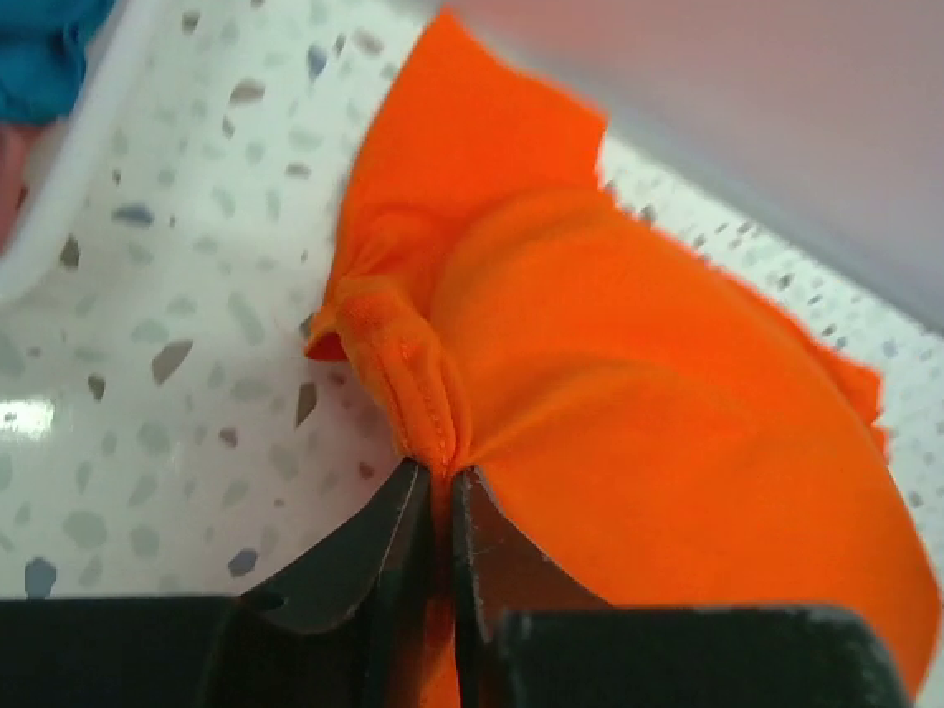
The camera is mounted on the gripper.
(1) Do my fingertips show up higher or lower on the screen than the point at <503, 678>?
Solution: higher
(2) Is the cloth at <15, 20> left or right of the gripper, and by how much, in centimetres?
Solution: 18.2 to the left
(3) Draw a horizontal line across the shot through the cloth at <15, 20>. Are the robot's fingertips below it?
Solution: yes
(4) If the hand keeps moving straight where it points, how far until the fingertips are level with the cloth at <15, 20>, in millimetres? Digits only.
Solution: 204
